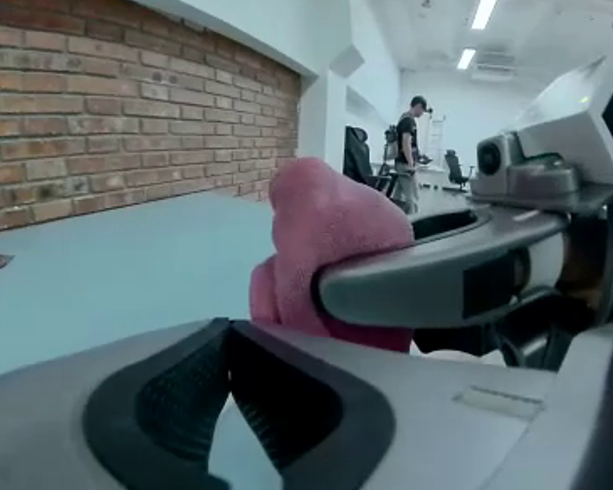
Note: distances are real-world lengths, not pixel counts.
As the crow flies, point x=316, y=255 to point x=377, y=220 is 32 mm.
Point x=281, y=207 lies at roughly 128 mm from the camera.
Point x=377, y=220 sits 120 mm from the camera.
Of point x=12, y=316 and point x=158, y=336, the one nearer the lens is point x=158, y=336.
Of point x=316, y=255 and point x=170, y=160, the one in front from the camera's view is point x=316, y=255.
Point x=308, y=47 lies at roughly 1259 mm from the camera.
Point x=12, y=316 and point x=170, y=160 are 719 mm apart.
